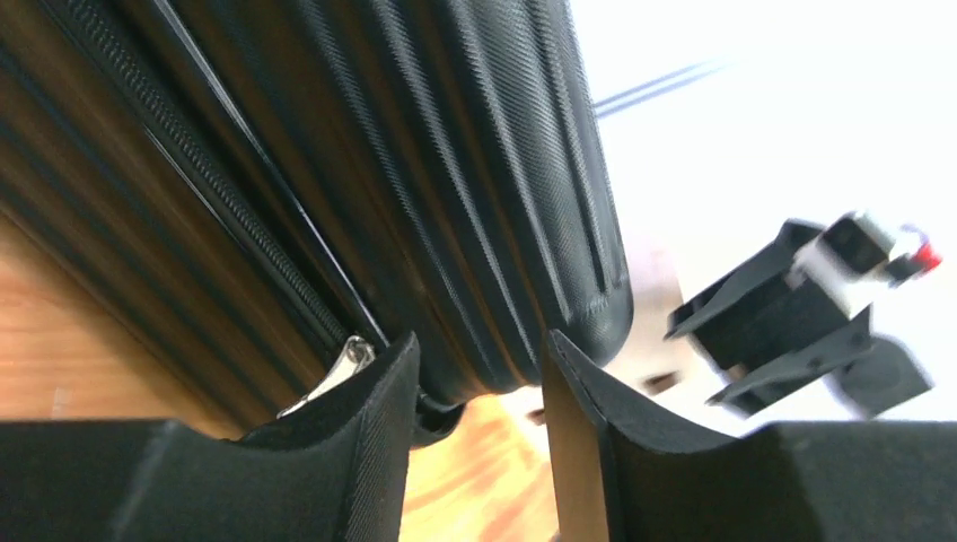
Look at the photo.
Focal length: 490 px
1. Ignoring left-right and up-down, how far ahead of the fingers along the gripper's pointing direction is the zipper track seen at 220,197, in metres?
0.034 m
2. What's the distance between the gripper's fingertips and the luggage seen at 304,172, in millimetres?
77 mm
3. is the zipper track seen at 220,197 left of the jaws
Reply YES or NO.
YES
